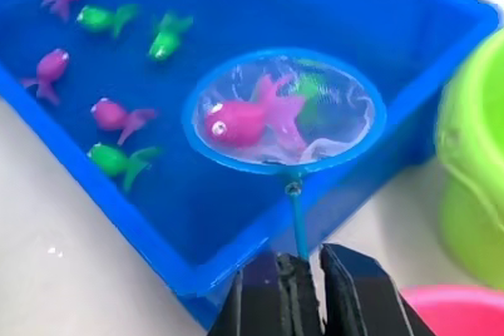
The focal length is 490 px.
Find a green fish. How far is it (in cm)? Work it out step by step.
Position in the image: (97, 20)
Opposite edges: (79, 23), (129, 21)
Span in pixels = √((129 - 79)² + (23 - 21)²) = 50 px
Real span ≈ 3.5 cm
Distance = focal length · real span / span in pixels = 490 · 3.5 / 50 = 34.3 cm
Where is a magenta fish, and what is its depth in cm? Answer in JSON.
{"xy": [53, 67], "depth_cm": 31.7}
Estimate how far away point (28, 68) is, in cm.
33.0
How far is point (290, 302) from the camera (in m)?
0.07
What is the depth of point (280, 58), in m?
0.21
